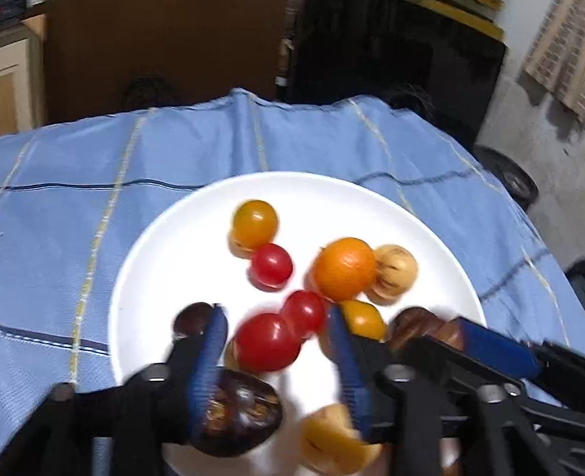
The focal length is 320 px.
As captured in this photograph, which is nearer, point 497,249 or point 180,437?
point 180,437

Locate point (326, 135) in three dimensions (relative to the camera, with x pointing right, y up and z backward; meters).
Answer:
(0.044, 0.128, -0.385)

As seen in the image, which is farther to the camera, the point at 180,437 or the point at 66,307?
the point at 66,307

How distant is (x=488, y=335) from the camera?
0.13m

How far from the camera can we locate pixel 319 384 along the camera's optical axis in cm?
18.8

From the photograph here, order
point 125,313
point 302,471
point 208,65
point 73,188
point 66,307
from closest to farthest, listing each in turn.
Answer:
point 302,471
point 125,313
point 66,307
point 73,188
point 208,65

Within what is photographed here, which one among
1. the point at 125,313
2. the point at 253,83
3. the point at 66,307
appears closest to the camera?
the point at 125,313

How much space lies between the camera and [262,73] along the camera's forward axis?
1.01 meters

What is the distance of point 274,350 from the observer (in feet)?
0.56

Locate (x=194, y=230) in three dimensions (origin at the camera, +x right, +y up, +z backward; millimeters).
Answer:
(-73, 6, -228)

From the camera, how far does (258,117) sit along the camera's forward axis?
377mm

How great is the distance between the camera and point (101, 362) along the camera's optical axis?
0.17 meters

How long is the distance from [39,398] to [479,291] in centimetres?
37.2

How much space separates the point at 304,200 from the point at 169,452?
216mm

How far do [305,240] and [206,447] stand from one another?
0.18 meters

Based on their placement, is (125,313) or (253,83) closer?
(125,313)

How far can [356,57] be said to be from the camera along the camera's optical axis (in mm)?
962

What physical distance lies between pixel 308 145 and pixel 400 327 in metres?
0.24

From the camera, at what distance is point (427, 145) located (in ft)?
1.40

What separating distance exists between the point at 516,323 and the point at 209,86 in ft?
3.57

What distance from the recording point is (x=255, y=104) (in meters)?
0.40

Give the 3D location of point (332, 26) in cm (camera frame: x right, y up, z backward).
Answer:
(14.0, 68.6, -86.6)

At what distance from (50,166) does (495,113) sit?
5.668 ft
